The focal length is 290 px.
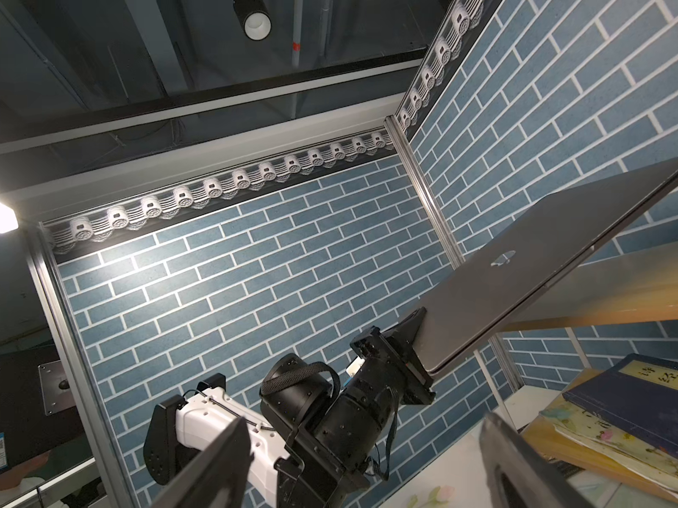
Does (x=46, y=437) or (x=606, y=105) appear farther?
(x=46, y=437)

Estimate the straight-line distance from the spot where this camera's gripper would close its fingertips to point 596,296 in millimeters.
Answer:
359

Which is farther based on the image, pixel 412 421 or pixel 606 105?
pixel 412 421

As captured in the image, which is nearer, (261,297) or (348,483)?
(348,483)

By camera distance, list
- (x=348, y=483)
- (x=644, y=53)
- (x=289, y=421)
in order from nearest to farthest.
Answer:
1. (x=348, y=483)
2. (x=289, y=421)
3. (x=644, y=53)

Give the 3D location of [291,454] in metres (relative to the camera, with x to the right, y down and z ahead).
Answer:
(-0.043, 0.175, 0.266)

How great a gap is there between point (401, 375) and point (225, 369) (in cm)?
58.7

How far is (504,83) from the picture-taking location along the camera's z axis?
0.640 meters

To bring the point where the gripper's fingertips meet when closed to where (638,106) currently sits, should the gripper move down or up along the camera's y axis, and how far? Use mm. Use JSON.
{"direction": "up", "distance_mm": 281}

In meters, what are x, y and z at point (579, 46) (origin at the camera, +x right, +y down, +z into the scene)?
(0.431, -0.348, 0.496)

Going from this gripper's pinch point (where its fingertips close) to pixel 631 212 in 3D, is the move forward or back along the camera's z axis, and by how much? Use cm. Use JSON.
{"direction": "forward", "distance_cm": 14.3}

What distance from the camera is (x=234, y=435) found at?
85mm

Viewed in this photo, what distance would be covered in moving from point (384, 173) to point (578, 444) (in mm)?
806

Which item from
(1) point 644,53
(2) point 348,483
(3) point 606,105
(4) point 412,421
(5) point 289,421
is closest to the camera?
(2) point 348,483

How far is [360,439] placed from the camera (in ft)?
0.828

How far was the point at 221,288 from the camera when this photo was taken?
30.37 inches

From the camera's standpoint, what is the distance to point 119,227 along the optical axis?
2.494 feet

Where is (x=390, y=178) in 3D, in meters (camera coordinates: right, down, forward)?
(0.181, -0.240, 0.972)

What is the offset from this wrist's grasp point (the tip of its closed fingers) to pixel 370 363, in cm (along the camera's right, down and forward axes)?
(2.7, 5.3, 20.0)

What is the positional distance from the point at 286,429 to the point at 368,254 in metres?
0.635

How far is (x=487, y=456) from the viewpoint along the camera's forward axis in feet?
0.277

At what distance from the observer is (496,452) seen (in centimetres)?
7.8

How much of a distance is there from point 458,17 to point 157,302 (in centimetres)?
98.2

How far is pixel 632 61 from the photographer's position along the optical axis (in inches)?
17.17

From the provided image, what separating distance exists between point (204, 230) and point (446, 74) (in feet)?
2.519

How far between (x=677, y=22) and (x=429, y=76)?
0.530 meters

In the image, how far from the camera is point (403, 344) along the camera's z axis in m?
0.303
